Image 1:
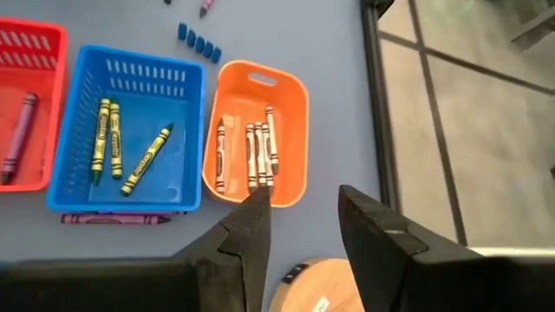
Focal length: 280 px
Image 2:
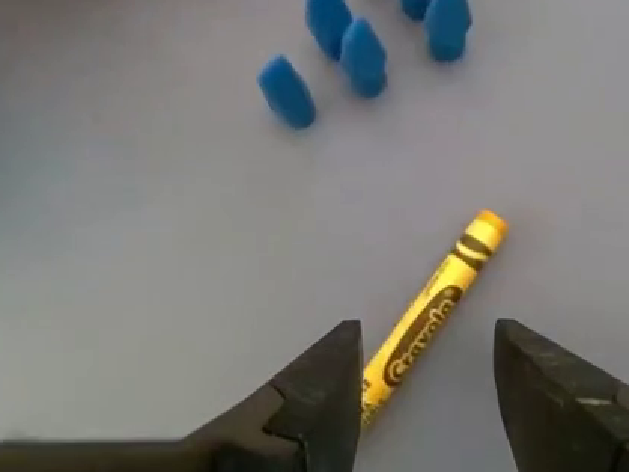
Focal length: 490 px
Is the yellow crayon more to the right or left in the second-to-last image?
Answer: Left
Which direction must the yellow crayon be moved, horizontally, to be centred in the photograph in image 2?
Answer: Left
